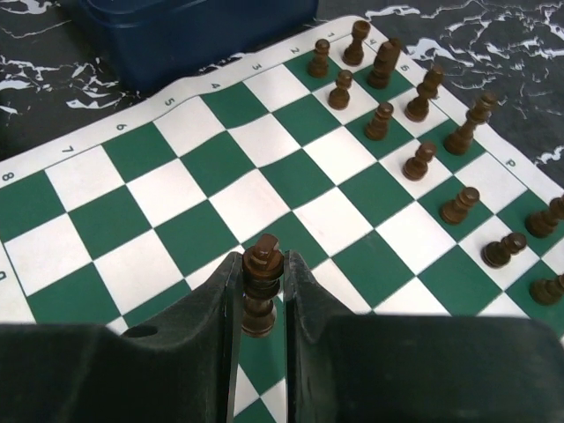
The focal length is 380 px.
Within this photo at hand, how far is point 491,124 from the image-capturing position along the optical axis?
0.936ft

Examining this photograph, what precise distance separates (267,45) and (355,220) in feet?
0.552

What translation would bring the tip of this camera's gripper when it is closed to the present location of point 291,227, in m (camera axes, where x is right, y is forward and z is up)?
(0.013, 0.081, 0.009)

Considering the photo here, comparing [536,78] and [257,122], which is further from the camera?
[536,78]

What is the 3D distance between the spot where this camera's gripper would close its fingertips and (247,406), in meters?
0.083

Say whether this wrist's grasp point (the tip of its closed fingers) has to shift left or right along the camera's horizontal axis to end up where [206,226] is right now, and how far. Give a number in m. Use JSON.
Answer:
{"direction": "left", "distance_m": 0.038}

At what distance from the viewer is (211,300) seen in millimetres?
94

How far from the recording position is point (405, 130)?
27.4 cm

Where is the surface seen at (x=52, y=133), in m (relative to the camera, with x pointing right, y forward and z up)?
(-0.153, 0.253, 0.052)

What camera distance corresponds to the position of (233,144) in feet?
0.842

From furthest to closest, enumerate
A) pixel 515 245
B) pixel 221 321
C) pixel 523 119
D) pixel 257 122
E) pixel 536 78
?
pixel 536 78
pixel 523 119
pixel 257 122
pixel 515 245
pixel 221 321

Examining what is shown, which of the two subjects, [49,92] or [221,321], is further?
[49,92]

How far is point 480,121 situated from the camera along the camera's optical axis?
9.49 inches

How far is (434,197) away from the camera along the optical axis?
24.9 cm

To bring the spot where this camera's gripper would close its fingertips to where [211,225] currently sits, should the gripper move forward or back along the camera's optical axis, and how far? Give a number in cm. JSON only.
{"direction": "forward", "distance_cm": 7.9}

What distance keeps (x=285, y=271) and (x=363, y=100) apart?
0.653ft

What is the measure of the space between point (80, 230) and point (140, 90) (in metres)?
0.113

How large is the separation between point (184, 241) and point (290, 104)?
0.127 meters

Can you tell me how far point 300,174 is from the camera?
24.9 centimetres

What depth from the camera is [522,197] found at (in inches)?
10.01

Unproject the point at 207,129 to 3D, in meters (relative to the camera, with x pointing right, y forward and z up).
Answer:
(-0.051, 0.261, 0.055)

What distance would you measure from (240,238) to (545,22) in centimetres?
35.5

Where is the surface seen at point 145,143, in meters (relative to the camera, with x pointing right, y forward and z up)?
(-0.090, 0.253, 0.045)

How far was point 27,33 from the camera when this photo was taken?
0.298m

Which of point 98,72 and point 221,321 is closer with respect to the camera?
point 221,321

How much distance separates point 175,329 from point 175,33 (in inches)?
9.25

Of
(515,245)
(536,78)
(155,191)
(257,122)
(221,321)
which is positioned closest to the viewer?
(221,321)
